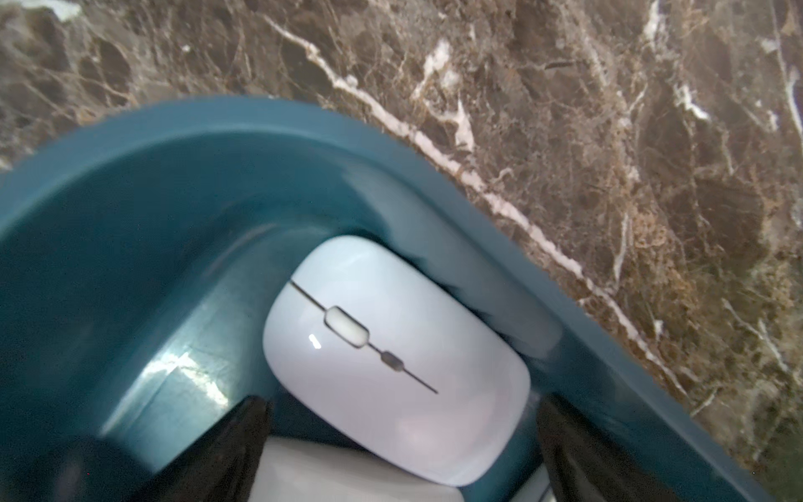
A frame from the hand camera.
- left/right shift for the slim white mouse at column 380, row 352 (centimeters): 0.6 left
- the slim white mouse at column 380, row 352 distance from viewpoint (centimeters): 9.3
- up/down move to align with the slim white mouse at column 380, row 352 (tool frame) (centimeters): 1.9 up
